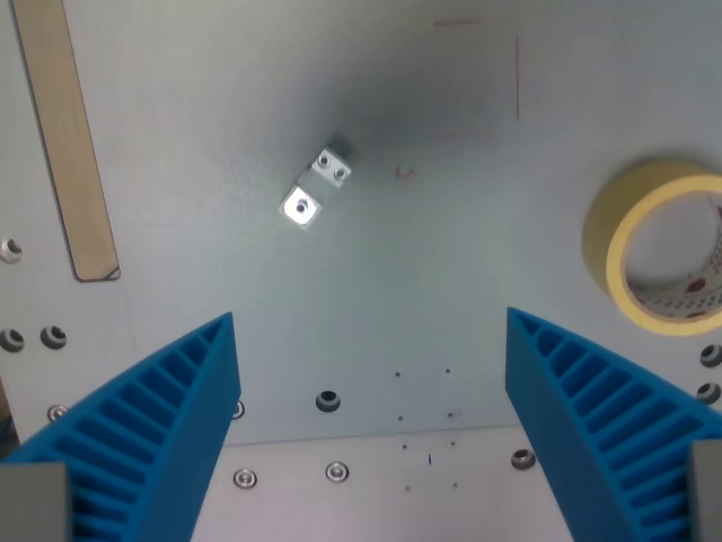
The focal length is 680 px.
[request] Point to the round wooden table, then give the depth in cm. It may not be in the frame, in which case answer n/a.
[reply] n/a
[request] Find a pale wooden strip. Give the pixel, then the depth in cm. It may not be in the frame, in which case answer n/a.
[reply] (70, 134), 43.5 cm
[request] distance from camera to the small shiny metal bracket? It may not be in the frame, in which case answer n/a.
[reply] 42.7 cm
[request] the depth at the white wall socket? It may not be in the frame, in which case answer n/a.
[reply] n/a
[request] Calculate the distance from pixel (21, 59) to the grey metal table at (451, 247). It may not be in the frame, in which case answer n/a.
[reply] 29.4 cm
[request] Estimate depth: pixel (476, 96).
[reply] 42.6 cm
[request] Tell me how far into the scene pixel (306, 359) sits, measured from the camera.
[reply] 49.7 cm
